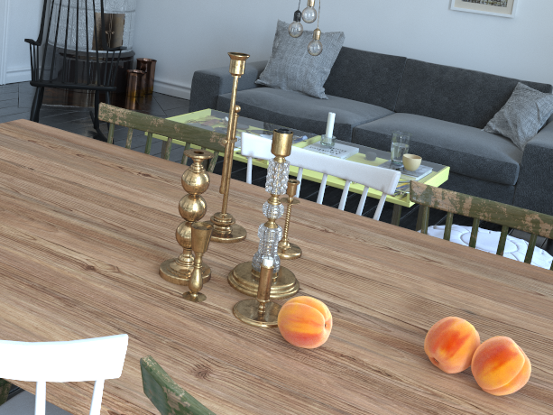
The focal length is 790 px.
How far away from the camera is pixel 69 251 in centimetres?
159

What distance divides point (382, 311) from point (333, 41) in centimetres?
407

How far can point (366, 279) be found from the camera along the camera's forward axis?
1.67 metres

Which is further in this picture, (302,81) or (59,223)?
(302,81)

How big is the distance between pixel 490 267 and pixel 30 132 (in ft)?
4.52

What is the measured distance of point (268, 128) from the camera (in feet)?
41.2

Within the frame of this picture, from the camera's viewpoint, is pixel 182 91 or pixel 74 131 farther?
pixel 182 91

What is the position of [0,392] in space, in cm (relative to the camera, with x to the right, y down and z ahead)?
(-75, 50, 222)

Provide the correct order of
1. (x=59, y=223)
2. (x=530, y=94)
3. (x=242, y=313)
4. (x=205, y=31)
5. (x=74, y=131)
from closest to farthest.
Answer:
(x=242, y=313), (x=59, y=223), (x=530, y=94), (x=74, y=131), (x=205, y=31)

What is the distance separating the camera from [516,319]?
5.20 feet

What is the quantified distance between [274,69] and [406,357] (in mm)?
4194

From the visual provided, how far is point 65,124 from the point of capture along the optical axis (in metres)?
5.30

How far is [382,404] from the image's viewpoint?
4.04 ft

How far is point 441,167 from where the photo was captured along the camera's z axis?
12667 mm

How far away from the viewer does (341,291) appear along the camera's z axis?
1594 mm

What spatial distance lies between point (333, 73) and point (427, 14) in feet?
2.61

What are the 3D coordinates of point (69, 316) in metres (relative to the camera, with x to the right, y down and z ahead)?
(-0.34, 0.18, 1.34)

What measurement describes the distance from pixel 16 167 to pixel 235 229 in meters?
0.65

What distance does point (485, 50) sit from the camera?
17.8ft

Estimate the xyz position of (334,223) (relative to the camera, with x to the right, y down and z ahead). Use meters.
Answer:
(0.14, 0.04, 1.95)

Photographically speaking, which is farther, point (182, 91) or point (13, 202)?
point (182, 91)

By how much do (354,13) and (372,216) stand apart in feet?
6.78

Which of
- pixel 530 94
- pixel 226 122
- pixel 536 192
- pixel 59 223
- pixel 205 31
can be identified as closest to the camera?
pixel 59 223
